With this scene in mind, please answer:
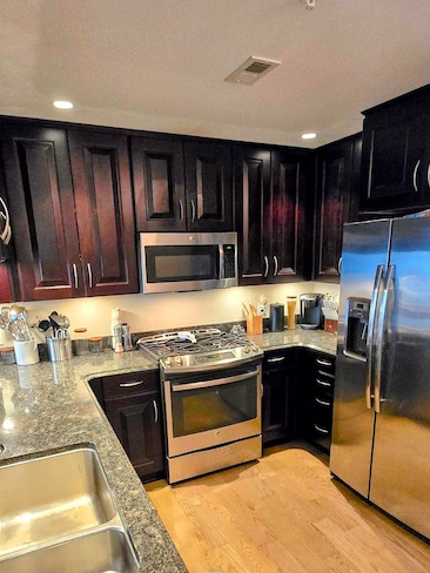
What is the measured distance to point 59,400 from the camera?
6.12 feet

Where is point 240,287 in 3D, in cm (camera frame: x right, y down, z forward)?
(21, 5, 337)

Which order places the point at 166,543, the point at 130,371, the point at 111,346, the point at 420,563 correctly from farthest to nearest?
1. the point at 111,346
2. the point at 130,371
3. the point at 420,563
4. the point at 166,543

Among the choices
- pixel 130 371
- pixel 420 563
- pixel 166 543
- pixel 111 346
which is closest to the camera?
pixel 166 543

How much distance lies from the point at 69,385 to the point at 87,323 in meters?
0.89

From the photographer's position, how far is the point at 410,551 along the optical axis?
6.36ft

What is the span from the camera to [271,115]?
272cm

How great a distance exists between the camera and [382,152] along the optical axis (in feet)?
8.14

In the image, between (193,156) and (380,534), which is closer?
(380,534)

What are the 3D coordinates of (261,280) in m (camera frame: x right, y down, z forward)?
(0.39, -0.01, 3.35)

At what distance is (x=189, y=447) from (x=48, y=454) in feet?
4.78

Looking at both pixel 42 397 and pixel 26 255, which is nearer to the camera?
pixel 42 397

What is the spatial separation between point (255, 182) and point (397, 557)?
8.93ft

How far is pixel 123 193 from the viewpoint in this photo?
2.80 meters

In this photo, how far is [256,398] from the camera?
112 inches

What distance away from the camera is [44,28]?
5.43 feet

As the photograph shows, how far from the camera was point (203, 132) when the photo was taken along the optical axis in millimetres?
2980

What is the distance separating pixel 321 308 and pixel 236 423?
139 centimetres

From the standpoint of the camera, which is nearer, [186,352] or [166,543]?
[166,543]

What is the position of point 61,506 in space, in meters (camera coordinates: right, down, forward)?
(-0.58, 0.83, 1.31)

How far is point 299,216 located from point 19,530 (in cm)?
301

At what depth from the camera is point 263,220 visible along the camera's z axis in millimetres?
3317

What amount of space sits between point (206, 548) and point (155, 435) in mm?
846
